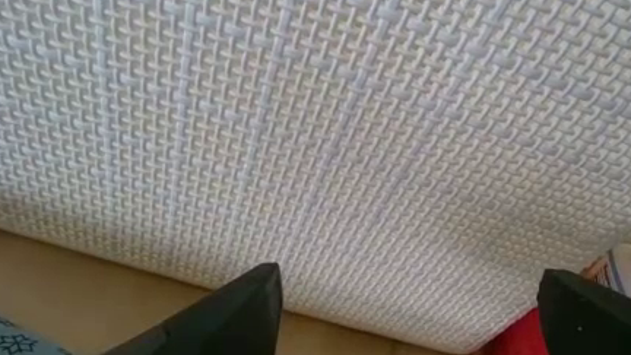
What's the z-distance of the spot at pixel (295, 253) from the camera? Answer in a sentence.
=> Its depth is about 0.178m.
What's the z-distance of the spot at pixel (211, 174) from the camera? Answer in a sentence.
=> Its depth is about 0.161m.
What's the z-distance of the spot at pixel (57, 225) from the camera? Answer in a sentence.
=> Its depth is about 0.193m.
What's the z-distance of the spot at pixel (392, 332) from the camera? Answer in a sentence.
=> Its depth is about 0.199m.
What's the z-distance of the spot at pixel (598, 314) from the camera? Answer in a sentence.
=> Its depth is about 0.076m.
What's the z-distance of the spot at pixel (161, 63) from the camera? Answer in a sentence.
=> Its depth is about 0.140m.
From the camera, how far is the spot at pixel (269, 310)? Tell me briefly.
=> Depth: 0.095m.
